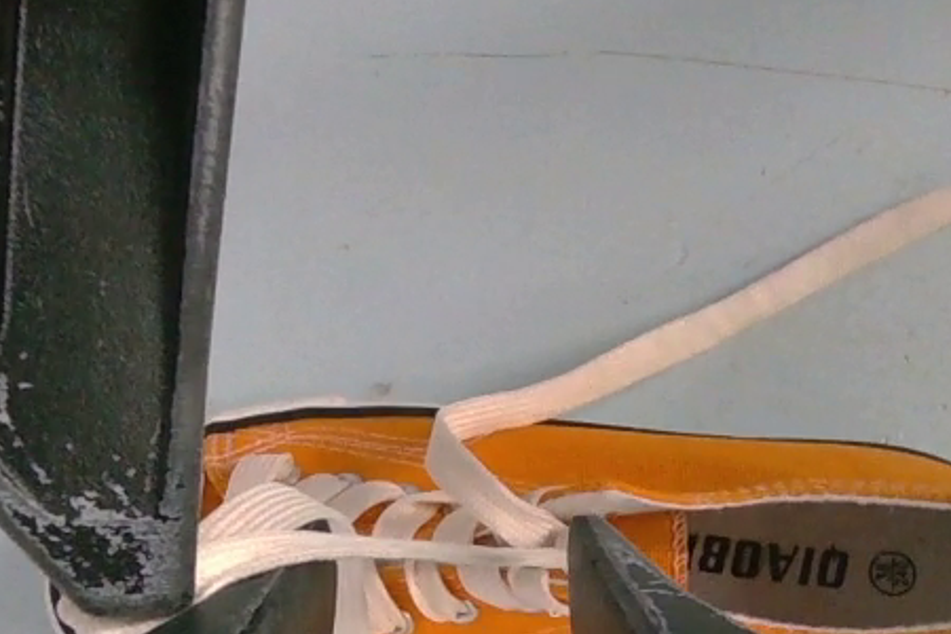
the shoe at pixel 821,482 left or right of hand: right
